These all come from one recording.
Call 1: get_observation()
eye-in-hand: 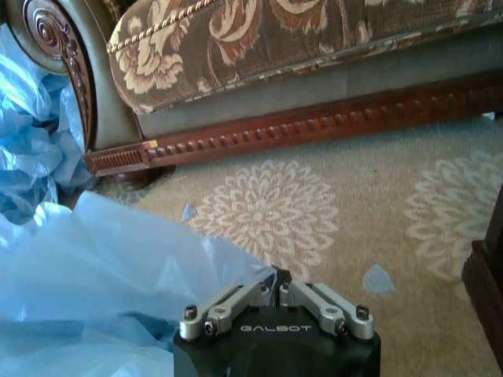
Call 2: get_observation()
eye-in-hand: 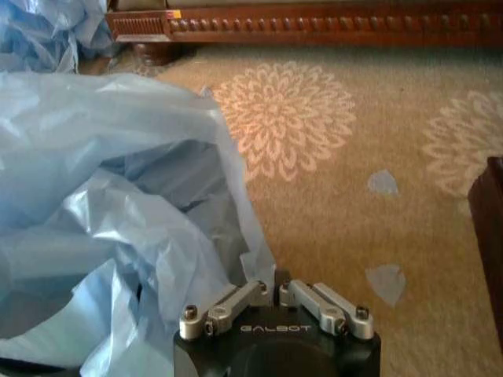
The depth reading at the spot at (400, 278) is 426mm.
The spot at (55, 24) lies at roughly 956mm from the camera.
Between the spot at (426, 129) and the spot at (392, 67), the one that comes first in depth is the spot at (426, 129).
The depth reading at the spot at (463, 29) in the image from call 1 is 522mm.
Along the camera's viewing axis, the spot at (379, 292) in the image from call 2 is 418mm out.
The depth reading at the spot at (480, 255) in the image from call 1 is 439mm.
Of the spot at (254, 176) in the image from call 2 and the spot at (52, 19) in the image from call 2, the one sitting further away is the spot at (52, 19) in the image from call 2.
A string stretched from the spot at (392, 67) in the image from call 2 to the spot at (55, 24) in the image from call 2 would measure 1200mm.
